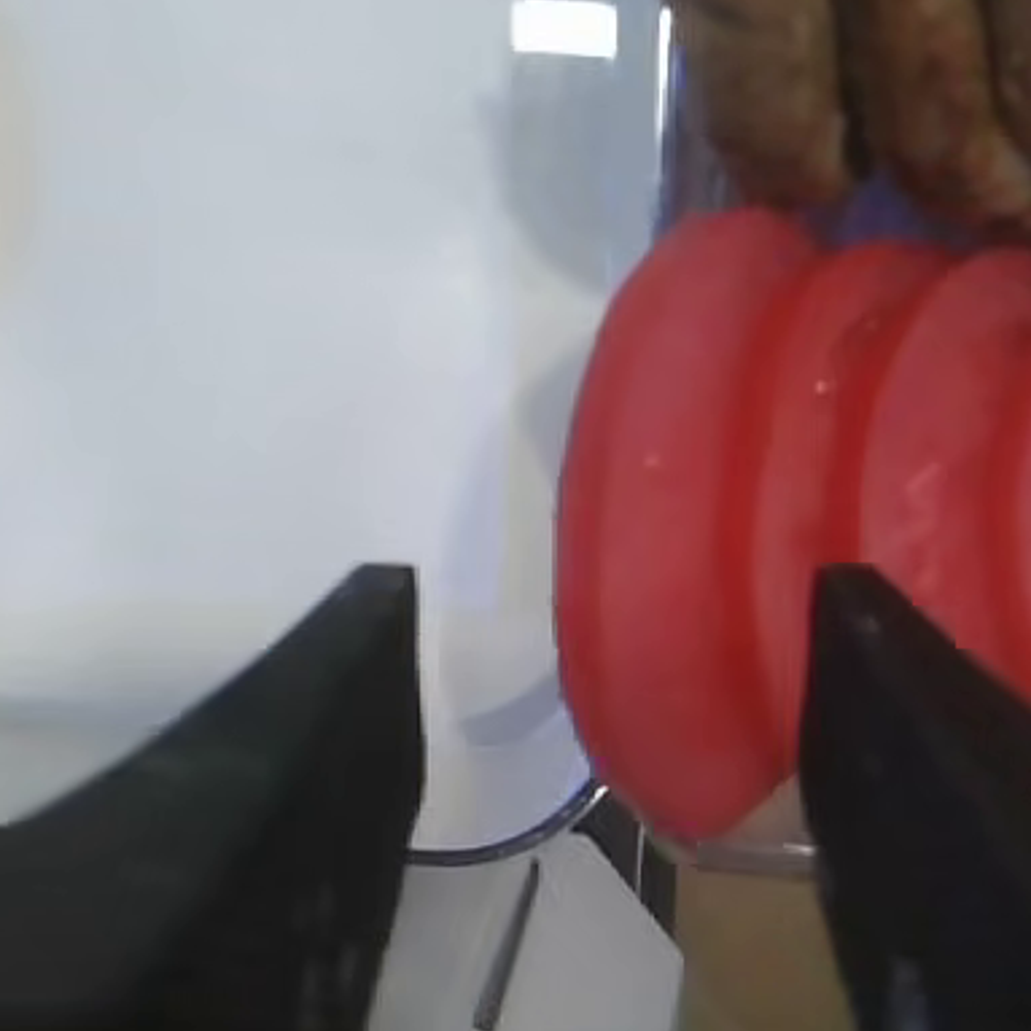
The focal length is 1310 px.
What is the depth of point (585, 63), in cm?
22.5
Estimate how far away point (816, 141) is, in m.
0.17
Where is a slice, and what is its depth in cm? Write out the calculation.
Position in the image: (660, 690)
Edges: (657, 828), (695, 218)
Span in pixels = sqrt((695 - 657)^2 + (828 - 218)^2) = 611 px
True span ≈ 7.7 cm
Distance = focal length * true span / span in pixels = 1310 * 7.7 / 611 = 16.5 cm
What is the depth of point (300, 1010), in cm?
8.2
